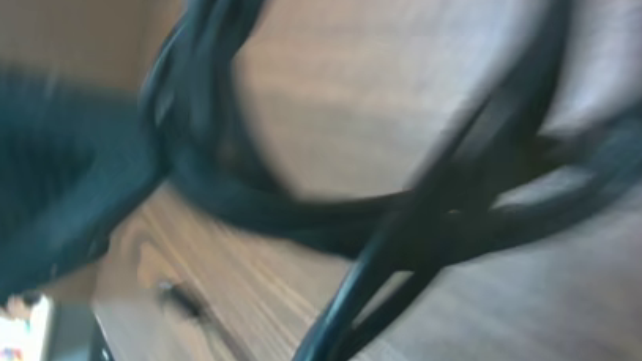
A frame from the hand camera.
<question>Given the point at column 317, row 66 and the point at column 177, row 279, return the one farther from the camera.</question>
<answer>That would be the point at column 177, row 279.</answer>
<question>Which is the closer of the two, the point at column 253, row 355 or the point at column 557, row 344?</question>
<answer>The closer one is the point at column 557, row 344.</answer>
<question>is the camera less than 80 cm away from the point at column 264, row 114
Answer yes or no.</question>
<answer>yes</answer>
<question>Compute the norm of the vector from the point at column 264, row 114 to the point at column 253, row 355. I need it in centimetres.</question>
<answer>Estimated: 19.9 cm.</answer>
